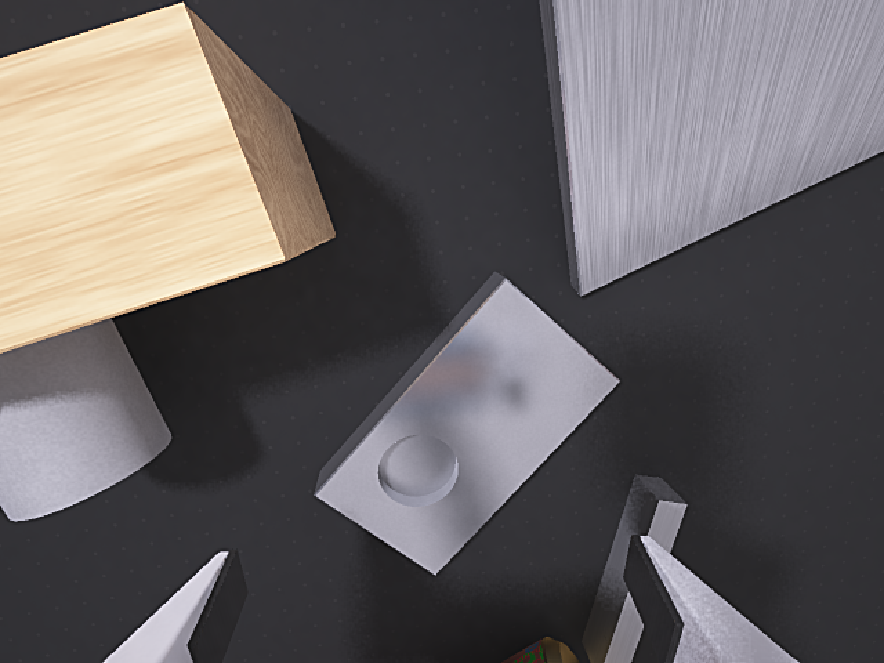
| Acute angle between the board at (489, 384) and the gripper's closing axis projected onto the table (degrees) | 48 |
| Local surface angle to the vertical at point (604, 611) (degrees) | 0 |
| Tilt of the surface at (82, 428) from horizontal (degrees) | 44 |
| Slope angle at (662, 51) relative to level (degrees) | 36 |
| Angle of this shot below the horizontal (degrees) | 75 |
